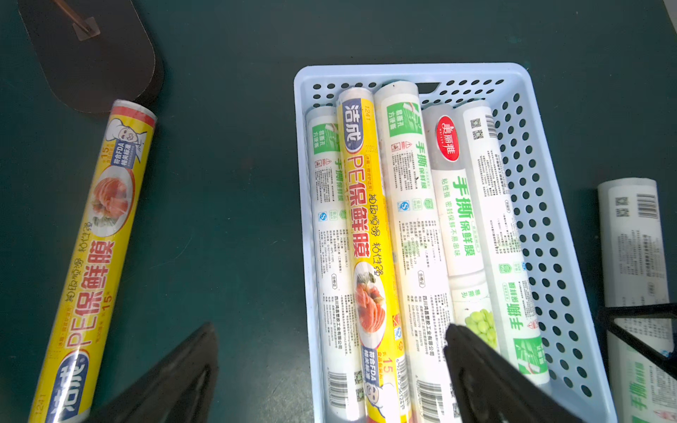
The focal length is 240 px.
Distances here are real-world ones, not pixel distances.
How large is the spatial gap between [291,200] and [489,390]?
244mm

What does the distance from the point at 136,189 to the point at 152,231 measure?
0.152 ft

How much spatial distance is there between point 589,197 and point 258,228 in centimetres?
44.1

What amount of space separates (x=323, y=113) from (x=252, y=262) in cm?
17.6

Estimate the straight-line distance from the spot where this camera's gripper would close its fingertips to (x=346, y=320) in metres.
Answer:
0.138

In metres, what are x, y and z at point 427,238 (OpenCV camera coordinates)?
(0.081, 0.027, 0.207)

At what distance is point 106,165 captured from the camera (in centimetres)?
23.9

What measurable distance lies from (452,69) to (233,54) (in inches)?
10.69

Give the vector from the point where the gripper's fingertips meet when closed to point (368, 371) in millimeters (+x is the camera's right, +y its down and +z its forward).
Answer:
(28, 80, 104)

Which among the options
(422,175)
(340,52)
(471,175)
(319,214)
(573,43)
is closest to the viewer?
(422,175)

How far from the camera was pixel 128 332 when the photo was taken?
9.79 inches

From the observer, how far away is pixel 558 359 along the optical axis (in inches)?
9.28

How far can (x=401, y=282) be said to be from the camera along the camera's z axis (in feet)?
0.688

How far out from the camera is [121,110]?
0.250m

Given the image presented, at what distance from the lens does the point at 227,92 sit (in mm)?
304

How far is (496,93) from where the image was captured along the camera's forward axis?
0.898 ft

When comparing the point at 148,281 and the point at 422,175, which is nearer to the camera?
the point at 422,175

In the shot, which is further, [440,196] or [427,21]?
[427,21]

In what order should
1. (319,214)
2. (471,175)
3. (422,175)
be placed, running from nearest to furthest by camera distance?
(422,175)
(319,214)
(471,175)

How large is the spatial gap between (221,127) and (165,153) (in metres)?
0.071

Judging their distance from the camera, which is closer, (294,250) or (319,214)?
(319,214)

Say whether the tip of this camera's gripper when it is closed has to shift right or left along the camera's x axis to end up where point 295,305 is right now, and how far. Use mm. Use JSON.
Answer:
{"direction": "left", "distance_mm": 45}

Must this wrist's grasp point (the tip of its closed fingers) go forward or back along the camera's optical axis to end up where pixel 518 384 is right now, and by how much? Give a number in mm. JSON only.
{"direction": "back", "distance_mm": 30}

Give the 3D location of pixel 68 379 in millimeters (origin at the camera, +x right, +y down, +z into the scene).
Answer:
(-232, 142, 205)

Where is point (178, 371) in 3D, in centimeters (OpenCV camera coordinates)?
(-4.8, 4.7, 7.3)

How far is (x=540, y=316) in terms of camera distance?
0.823 feet

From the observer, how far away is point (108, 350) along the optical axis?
0.803 ft
